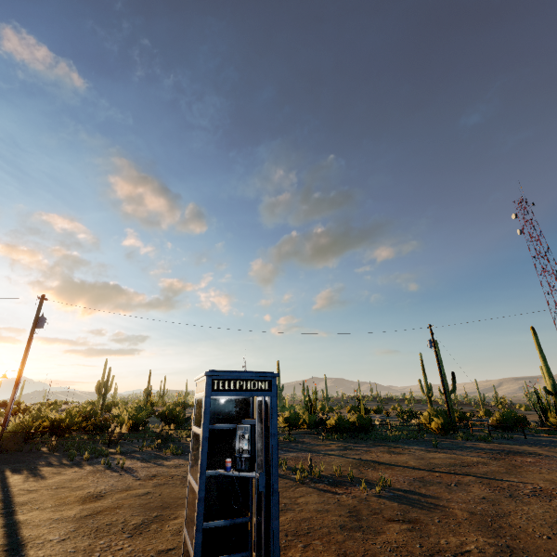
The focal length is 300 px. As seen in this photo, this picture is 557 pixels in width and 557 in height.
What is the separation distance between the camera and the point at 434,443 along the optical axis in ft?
53.9

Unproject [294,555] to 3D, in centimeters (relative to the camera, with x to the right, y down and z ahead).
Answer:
(26, 462, 479)

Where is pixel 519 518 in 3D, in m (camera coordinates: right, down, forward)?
(5.13, 5.20, 6.31)

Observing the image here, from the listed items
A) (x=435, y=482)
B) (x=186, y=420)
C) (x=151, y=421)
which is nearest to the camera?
(x=435, y=482)

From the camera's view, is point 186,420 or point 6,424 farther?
point 186,420

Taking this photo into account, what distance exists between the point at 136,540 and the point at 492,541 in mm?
6415

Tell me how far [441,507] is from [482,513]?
828mm

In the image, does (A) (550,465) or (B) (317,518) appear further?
(A) (550,465)

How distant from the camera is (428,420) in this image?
82.5 feet

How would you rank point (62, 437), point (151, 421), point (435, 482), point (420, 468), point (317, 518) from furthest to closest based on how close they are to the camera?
point (151, 421) → point (62, 437) → point (420, 468) → point (435, 482) → point (317, 518)

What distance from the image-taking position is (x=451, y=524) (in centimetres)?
606

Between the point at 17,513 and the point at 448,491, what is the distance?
10.8m

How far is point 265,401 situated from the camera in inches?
162

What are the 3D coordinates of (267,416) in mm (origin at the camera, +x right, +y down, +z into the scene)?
(-151, 1923, 3992)

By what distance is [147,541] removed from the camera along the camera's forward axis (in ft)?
17.2

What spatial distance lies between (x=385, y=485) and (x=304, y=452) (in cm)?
718

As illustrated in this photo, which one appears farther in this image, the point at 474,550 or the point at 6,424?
the point at 6,424

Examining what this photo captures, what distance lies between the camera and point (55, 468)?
10711 millimetres

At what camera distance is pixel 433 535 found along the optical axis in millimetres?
5576

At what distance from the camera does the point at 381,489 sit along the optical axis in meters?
8.26

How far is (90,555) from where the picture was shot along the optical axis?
15.5 ft

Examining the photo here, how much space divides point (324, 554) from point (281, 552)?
0.71 metres

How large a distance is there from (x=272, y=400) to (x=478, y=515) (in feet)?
20.7
